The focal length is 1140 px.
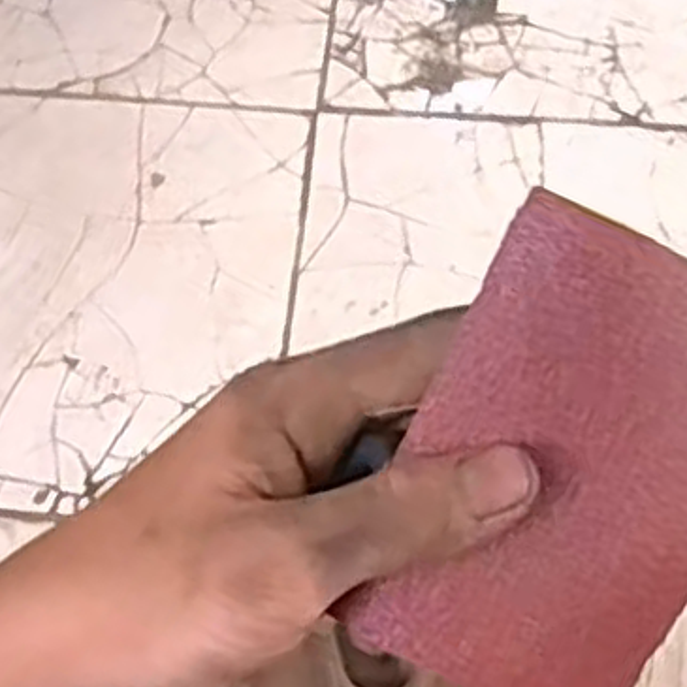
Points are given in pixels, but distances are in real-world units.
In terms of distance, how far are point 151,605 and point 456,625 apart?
0.06 meters

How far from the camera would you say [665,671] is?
762 millimetres

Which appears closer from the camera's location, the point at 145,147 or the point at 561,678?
the point at 561,678

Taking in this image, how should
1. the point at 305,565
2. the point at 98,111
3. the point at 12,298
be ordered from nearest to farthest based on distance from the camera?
the point at 305,565 → the point at 12,298 → the point at 98,111

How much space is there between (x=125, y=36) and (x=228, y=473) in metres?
0.92

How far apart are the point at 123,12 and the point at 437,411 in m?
0.95

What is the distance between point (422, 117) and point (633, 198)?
0.663ft

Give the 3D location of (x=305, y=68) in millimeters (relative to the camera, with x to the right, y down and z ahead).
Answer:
(-35, -257, 1059)

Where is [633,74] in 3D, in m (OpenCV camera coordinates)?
(0.263, -0.244, 1.032)

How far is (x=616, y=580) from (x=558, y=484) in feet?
0.08

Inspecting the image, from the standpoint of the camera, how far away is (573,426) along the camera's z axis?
23.6 cm

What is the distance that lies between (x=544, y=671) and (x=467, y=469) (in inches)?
1.83

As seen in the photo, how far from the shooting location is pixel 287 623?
0.726ft

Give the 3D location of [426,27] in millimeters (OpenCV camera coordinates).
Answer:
(79, -302, 1082)

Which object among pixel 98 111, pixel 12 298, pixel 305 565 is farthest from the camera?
pixel 98 111

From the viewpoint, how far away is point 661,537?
239mm

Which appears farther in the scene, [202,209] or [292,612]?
[202,209]

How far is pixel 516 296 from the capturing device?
0.23m

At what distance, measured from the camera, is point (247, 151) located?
1004 mm

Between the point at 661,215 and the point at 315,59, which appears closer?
the point at 661,215

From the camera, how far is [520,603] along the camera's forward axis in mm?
235

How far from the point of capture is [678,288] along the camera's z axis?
23.6 cm

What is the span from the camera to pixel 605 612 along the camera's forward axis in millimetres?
238
